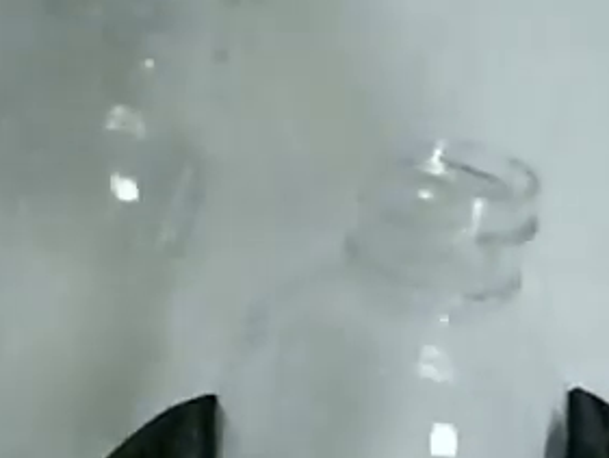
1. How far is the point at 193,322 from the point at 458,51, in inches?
Roughly 2.5 inches.
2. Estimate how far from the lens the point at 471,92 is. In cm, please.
About 15.7 centimetres from the camera.
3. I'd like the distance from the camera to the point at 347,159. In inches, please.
Roughly 6.3 inches from the viewpoint.
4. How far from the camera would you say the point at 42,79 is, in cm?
15.9 centimetres.
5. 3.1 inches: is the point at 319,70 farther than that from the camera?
Yes.
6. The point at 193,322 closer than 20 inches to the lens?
Yes.
